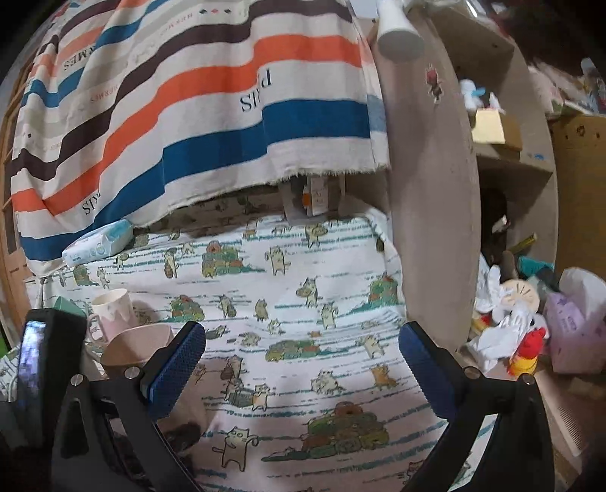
From the viewpoint of this photo, the spot at column 424, row 100 is 214mm away.
The camera sees the spot at column 349, row 229 at a depth of 398mm.
From the viewpoint of this photo, the spot at column 283, row 149 is 300mm away.
Between the spot at column 111, row 323 and the spot at column 424, row 100, the distance is 571mm.
The z-distance from the camera to the spot at column 298, row 259 is 401mm.
Seen from the camera, the spot at column 160, row 173 lies at a depth of 371mm.
As far as I can tell, the spot at column 352, row 276 is 412mm from the camera.
The depth at the spot at column 111, row 323 is 281mm.
